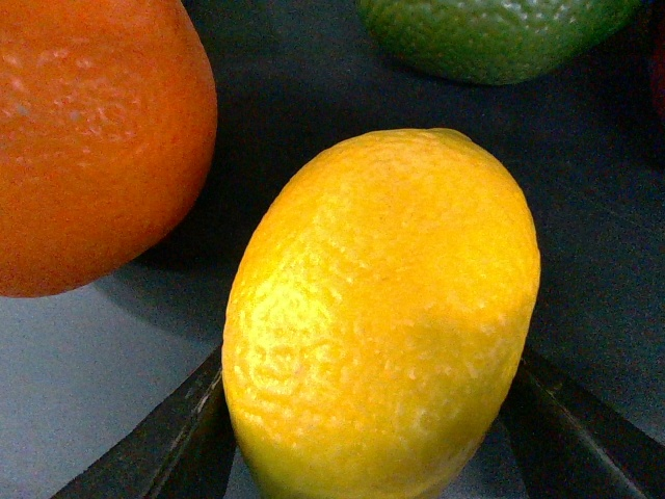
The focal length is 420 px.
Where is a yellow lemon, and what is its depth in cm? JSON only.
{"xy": [386, 322], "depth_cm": 6.4}
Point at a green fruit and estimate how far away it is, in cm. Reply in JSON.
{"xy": [488, 37], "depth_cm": 9.5}
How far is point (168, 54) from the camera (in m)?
0.084
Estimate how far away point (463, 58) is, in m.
0.103
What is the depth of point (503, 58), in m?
0.100
